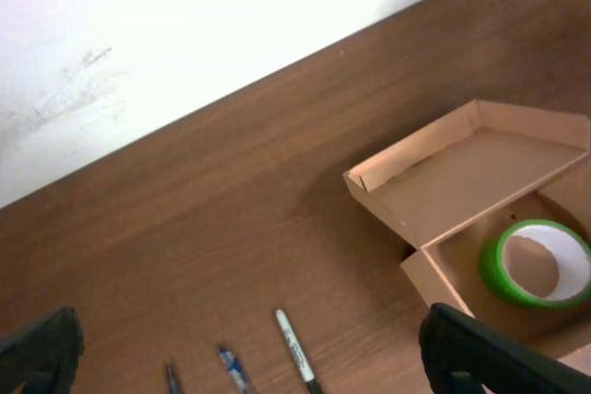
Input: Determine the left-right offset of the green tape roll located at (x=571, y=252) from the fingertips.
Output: 0.338 m right.
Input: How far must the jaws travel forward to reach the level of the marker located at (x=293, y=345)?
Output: 0.236 m.
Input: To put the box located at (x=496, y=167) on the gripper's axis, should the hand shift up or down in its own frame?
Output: Down.
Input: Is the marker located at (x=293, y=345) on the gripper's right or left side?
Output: Right.
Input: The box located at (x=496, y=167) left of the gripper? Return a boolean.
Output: False
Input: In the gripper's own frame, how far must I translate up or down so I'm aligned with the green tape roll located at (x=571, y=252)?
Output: 0.145 m down.
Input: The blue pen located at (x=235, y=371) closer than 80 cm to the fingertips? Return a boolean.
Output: True
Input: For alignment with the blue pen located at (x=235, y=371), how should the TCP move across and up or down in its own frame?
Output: 0.023 m left and 0.308 m down.
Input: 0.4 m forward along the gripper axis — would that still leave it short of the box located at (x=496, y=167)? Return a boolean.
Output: False
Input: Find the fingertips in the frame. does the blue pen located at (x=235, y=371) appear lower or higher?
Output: Lower.
